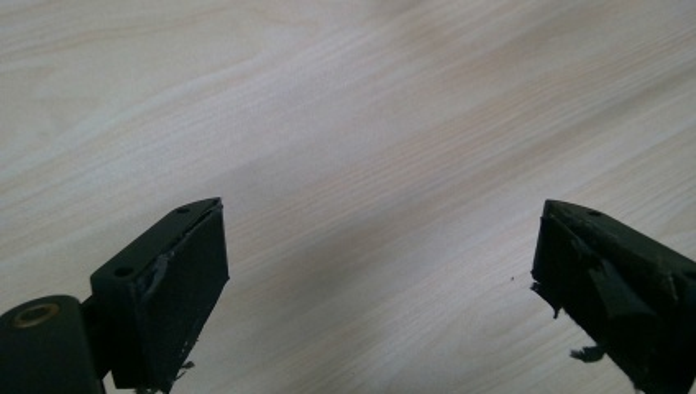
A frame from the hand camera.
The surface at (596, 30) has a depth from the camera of 0.193 meters.
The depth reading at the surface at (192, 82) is 0.161 meters.
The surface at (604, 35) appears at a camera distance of 0.193 meters.
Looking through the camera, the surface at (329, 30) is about 0.174 meters away.
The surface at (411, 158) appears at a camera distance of 0.168 meters.
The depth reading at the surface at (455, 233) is 0.164 meters.
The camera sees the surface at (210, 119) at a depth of 0.159 meters.
